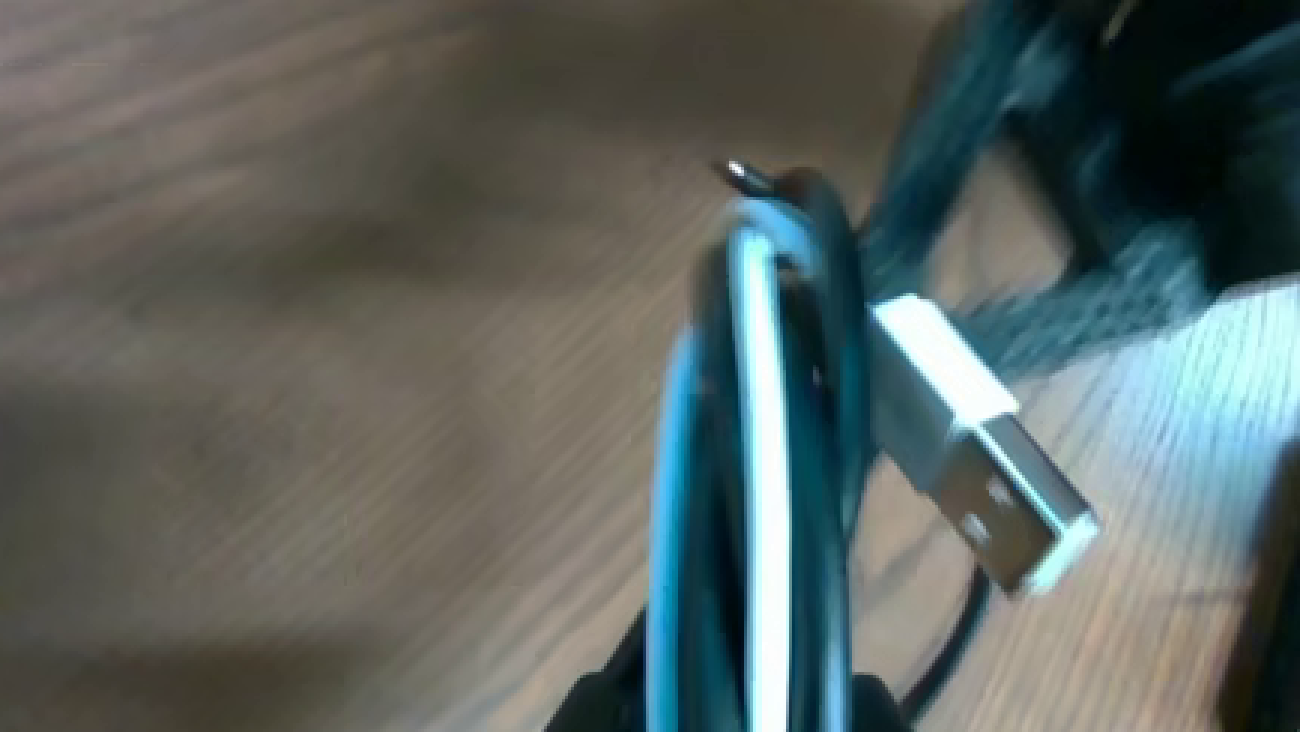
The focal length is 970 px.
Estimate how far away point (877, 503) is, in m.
0.339
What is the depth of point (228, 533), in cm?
24.9
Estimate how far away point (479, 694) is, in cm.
26.0
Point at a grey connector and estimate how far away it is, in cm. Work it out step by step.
Location: (948, 431)
Edges: (916, 484), (1015, 402)
Span in the image = sqrt((1015 - 916)^2 + (484 - 402)^2) = 129 px
Actual span: about 1.7 cm
Distance = focal length * actual span / span in the image = 970 * 1.7 / 129 = 12.8 cm
